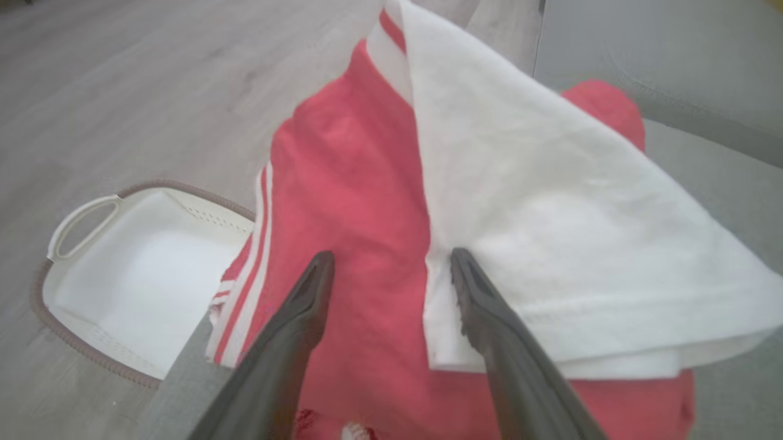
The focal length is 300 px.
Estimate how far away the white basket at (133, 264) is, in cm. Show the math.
Actual size ≈ 24.3 cm
Edge pixels: (82, 354), (179, 184)
Apparent size = sqrt((179 - 82)^2 + (354 - 184)^2) = 196 px
Depth = focal length * actual size / apparent size = 300 * 24.3 / 196 = 37.2 cm
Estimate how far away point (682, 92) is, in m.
0.387
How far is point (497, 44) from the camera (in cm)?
104.7
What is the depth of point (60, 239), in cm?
38.3
